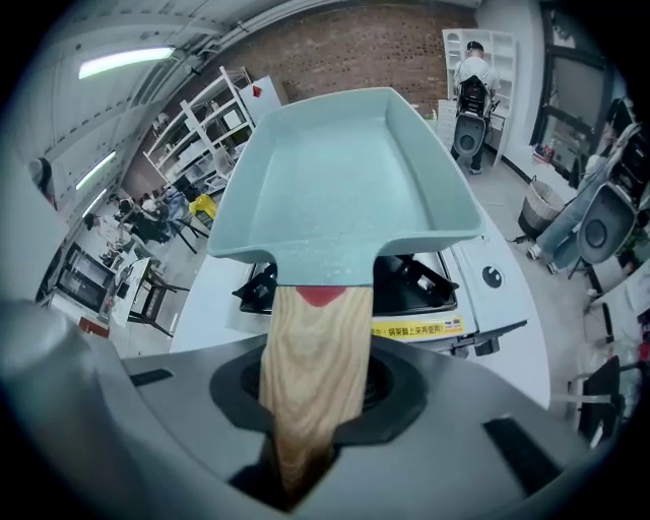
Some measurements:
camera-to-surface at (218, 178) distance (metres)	2.3
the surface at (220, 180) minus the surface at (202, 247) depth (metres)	0.3
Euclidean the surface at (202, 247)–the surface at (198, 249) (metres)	0.1
